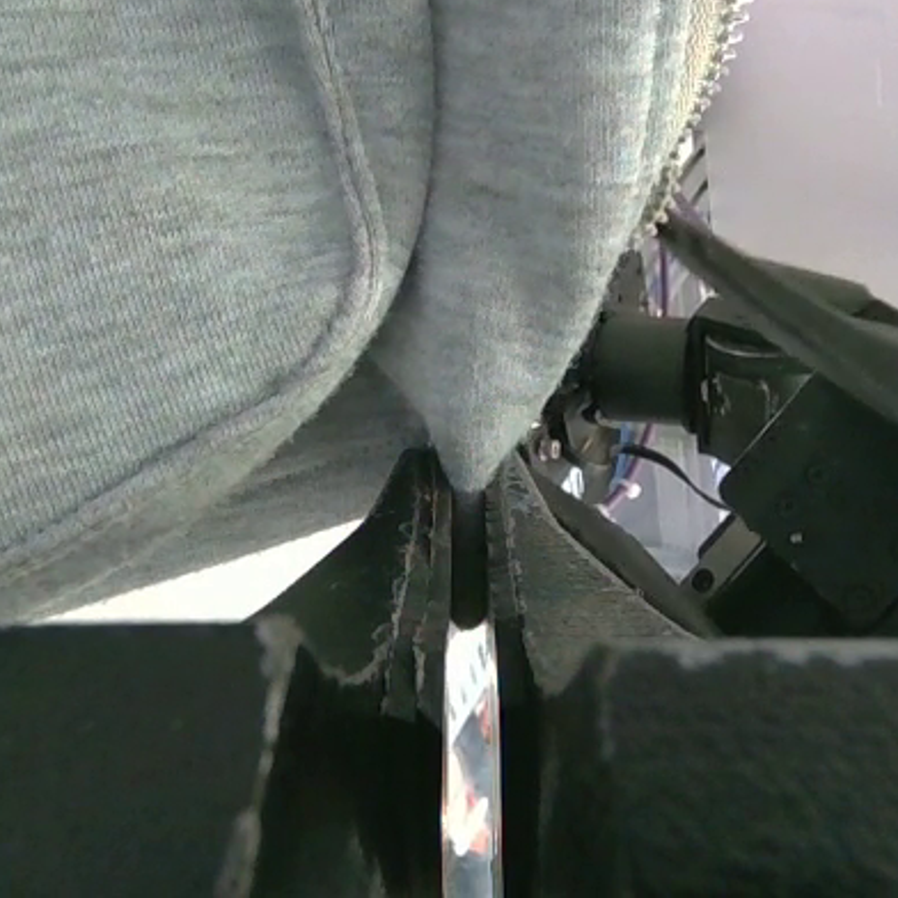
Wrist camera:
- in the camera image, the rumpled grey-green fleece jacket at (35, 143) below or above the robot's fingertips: above
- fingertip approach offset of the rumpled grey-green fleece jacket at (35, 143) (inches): 0.4
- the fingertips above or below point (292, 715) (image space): above
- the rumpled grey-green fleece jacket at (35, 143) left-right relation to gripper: left
